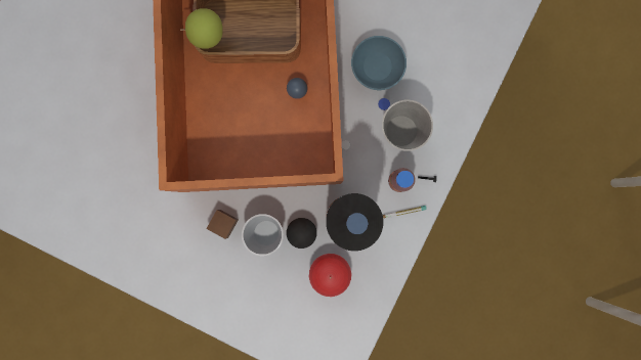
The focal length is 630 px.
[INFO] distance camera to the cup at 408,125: 4.0 ft
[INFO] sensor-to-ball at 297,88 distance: 3.8 ft
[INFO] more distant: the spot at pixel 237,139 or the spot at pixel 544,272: the spot at pixel 544,272
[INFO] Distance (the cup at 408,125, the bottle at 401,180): 0.5 ft
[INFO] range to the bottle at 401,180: 3.7 ft
